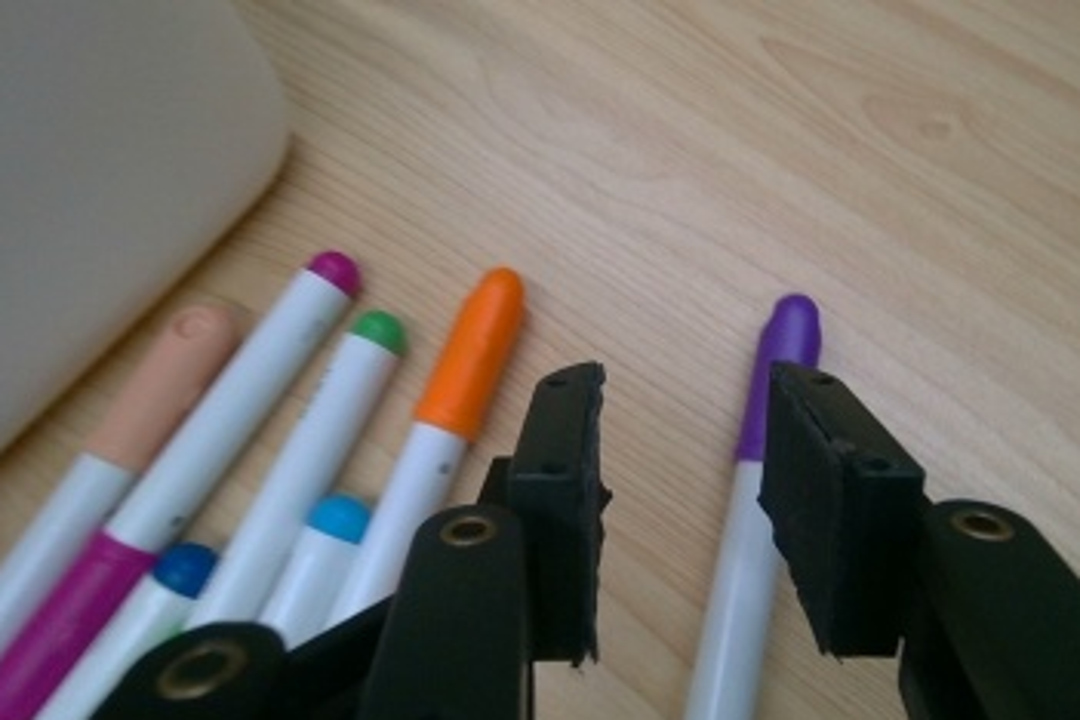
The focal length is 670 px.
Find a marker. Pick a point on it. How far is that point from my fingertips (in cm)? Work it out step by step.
Where the fingertips would meet: pixel (679, 408), depth ~ 11.2 cm
Marker: pixel (146, 524), depth ~ 16.2 cm
Forward = object depth - fingertip depth = 16.2 - 11.2 = 5.0 cm
Right of the fingertips ~ -12.6 cm
Down from the fingertips ~ 3.1 cm
Total distance = sqrt(forward**2 + right**2 + down**2) = sqrt(5.0**2 + (-12.6)**2 + 3.1**2) = 13.9 cm
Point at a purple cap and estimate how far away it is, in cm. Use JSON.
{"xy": [792, 336], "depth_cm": 17.2}
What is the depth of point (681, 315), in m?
0.189
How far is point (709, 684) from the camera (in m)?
0.152
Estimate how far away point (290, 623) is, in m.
0.154
